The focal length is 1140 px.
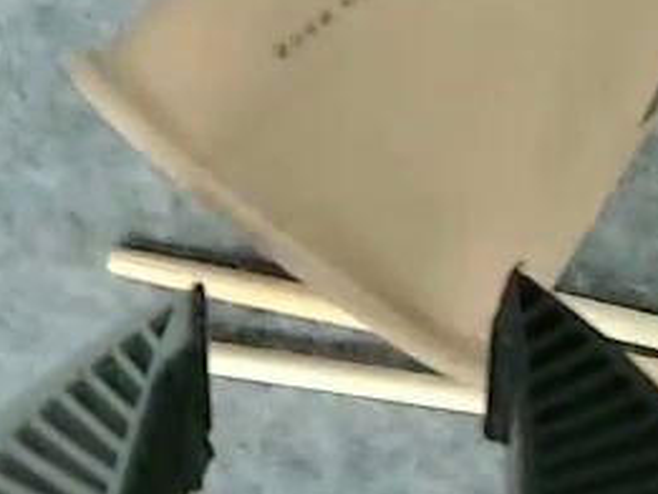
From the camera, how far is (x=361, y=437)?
0.208 meters

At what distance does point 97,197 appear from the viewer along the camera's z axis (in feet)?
0.635

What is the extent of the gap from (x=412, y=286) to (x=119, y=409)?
0.152ft

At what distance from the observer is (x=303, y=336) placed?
20.2cm

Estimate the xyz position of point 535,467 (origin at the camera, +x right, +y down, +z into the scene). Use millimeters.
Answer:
(18, 19, 101)

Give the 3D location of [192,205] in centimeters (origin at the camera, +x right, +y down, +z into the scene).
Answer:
(-2.3, -0.7, 19.4)

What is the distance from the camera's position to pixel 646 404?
0.108 metres

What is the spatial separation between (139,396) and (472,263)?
0.051 metres

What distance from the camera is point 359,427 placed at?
8.18 inches

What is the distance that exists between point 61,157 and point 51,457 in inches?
3.85

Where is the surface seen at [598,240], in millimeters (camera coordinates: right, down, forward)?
(46, -1, 198)

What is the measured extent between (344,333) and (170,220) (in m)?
0.037

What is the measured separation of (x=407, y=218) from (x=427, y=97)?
0.049 feet

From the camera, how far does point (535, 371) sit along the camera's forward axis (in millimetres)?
114

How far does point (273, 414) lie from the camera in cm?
20.7

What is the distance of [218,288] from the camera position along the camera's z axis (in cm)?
19.7

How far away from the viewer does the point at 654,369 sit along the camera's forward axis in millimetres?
202
